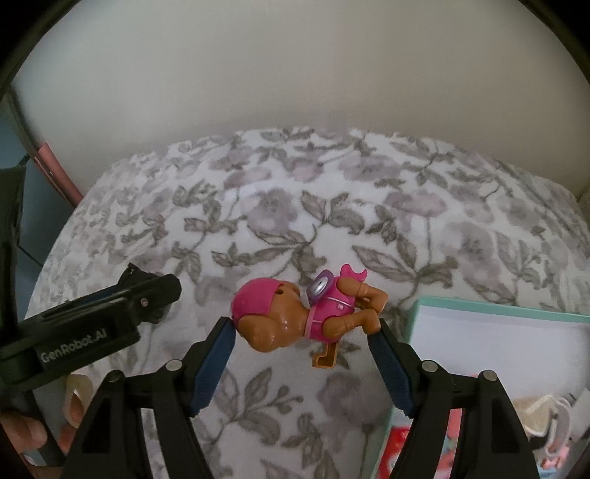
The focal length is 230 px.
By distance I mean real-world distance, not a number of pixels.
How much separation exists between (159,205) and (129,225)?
0.066m

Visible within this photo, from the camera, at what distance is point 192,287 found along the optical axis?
209 mm

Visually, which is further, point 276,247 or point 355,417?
point 276,247

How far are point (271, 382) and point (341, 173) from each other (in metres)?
0.233

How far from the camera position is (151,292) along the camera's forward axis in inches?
4.59

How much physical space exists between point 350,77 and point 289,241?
0.292m

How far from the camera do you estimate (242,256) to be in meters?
0.217

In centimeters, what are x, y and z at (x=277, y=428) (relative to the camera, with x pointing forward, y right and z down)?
(13.4, -1.6, 12.5)

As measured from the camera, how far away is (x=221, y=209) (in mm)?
260

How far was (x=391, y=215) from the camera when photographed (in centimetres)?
20.7

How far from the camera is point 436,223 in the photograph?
194 millimetres

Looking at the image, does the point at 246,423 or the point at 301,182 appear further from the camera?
the point at 301,182

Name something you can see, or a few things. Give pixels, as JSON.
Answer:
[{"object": "mint-rimmed box", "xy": [498, 313]}]

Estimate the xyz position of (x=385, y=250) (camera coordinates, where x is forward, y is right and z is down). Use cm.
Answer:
(19.3, 7.7, -0.8)

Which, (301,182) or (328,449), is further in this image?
(301,182)

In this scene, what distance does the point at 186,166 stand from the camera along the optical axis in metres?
0.348

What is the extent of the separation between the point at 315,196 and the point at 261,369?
182 millimetres

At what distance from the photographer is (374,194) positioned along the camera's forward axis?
23.0 centimetres
